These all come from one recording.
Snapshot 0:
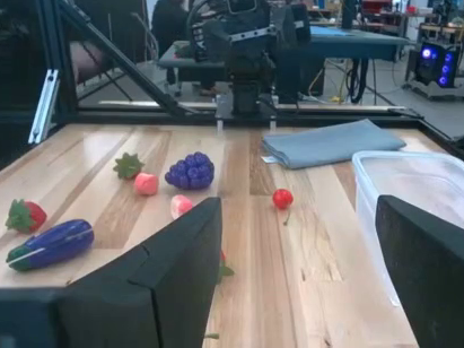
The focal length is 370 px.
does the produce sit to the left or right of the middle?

left

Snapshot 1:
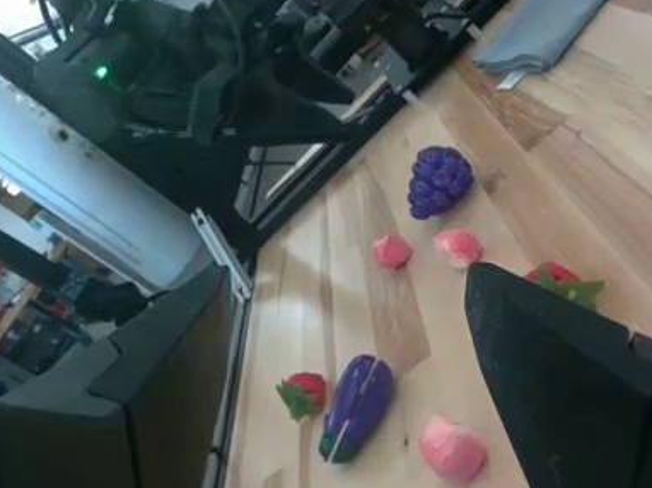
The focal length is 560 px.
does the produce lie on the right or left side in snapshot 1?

right

